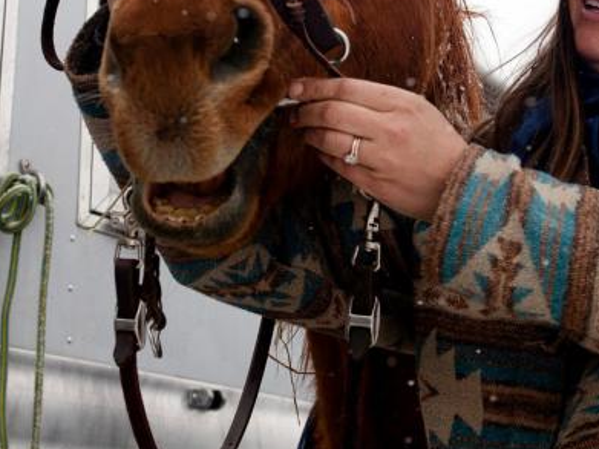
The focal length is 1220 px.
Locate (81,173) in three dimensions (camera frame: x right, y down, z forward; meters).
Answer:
(-0.58, -0.14, 3.42)

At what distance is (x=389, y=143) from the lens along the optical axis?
1.61m

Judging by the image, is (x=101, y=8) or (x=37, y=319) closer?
(x=101, y=8)

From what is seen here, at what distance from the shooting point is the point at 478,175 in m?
1.58

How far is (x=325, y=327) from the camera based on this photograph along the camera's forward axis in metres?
2.23

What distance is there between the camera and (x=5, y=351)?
3038 millimetres

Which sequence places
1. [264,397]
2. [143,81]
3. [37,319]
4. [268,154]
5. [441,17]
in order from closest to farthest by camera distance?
[143,81] < [268,154] < [441,17] < [37,319] < [264,397]

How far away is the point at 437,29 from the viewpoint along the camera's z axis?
8.33 feet

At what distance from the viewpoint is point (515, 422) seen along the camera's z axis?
180 centimetres

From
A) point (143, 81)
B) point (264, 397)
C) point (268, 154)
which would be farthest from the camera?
point (264, 397)

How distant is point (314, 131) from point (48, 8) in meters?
0.75

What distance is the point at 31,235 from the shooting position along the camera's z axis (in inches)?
127

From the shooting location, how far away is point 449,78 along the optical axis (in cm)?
264

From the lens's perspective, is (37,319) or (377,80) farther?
(37,319)

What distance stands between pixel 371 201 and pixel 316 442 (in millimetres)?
721

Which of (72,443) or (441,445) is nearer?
(441,445)

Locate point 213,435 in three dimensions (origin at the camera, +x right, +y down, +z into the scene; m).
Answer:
(-0.25, 0.62, 3.66)

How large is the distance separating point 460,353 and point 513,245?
1.30 ft

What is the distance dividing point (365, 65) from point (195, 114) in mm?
593

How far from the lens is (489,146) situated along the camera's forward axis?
2.32 metres

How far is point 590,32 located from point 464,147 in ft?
2.10

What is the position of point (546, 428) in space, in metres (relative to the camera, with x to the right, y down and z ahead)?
(0.37, 0.30, 1.80)

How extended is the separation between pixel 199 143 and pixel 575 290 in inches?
20.0
